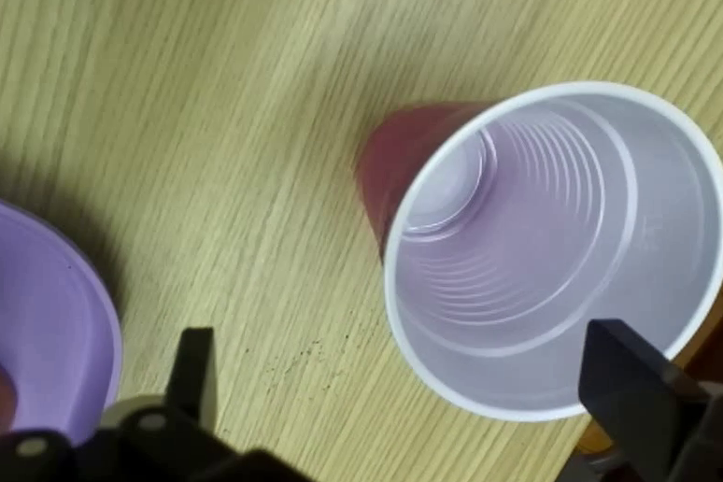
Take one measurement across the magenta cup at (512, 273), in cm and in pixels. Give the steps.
Physical span ≈ 9.2 cm
Edges: (398, 345), (714, 149)
Span in the image = √((714 − 398)² + (345 − 149)²) = 372 px
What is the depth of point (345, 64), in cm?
27.2
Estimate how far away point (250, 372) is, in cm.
31.5
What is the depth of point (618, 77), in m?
0.282
